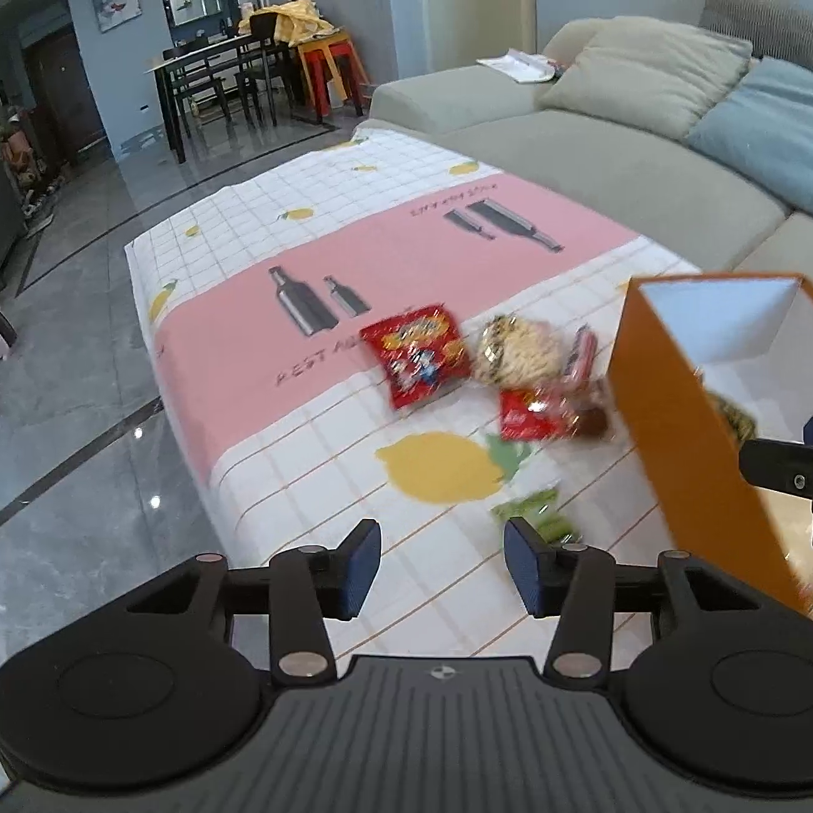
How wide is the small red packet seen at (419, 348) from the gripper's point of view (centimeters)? 7.6 centimeters
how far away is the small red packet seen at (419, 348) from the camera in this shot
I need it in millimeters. 422 millimeters
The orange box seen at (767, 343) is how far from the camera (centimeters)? 40.4 centimeters
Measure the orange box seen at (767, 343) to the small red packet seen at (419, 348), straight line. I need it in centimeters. 36.6 centimeters
